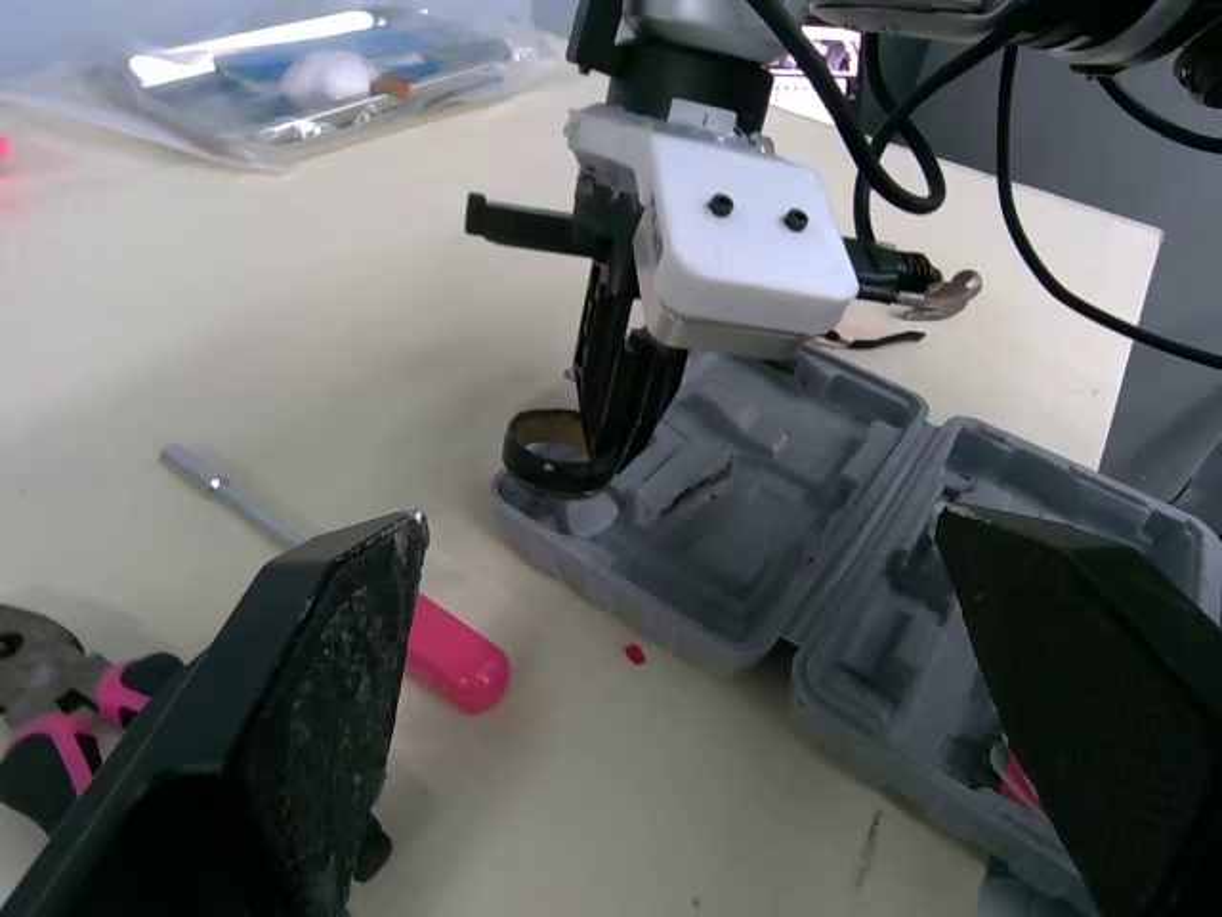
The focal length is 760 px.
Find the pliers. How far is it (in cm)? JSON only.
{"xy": [58, 686], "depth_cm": 20.2}
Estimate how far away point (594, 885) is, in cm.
19.4
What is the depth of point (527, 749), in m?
0.219
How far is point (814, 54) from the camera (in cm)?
19.1
